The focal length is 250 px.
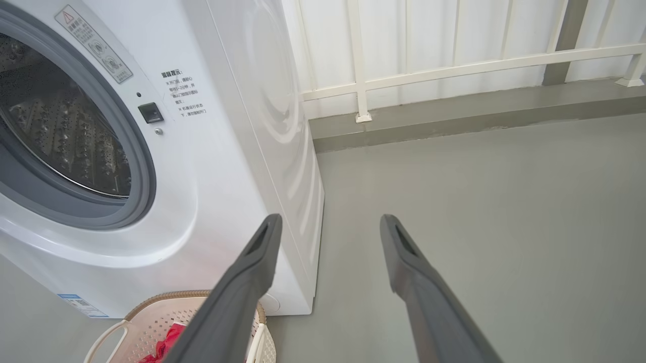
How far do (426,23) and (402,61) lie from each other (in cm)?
16.9

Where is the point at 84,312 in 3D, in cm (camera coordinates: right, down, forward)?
(-61.9, 29.0, 62.7)

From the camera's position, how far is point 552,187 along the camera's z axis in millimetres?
738

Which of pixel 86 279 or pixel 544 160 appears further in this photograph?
pixel 544 160

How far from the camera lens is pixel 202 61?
0.815 feet

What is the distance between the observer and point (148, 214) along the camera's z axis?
0.406 meters

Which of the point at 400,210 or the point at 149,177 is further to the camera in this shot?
the point at 400,210

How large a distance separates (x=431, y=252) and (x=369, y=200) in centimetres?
28.9

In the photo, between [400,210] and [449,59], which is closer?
[400,210]

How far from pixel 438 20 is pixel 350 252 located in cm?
106.8

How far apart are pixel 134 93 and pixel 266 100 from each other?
178 millimetres

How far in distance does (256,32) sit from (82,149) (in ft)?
1.945

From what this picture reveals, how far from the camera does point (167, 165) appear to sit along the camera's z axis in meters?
0.345

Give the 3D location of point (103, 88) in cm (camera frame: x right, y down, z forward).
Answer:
(-25.7, -13.2, 28.4)

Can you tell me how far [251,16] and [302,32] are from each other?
0.877m

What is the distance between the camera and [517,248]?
1.964 feet

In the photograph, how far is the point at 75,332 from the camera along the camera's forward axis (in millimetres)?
646

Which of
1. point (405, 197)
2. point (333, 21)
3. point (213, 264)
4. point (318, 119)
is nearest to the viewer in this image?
point (213, 264)

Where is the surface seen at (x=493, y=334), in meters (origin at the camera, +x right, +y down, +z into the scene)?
(0.319, 0.250, 0.460)

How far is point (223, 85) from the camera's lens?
0.279m

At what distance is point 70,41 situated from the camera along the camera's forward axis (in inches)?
10.06

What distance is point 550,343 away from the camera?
0.429m

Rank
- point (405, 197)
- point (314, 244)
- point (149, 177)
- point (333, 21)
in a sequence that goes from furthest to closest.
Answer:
point (333, 21)
point (405, 197)
point (314, 244)
point (149, 177)
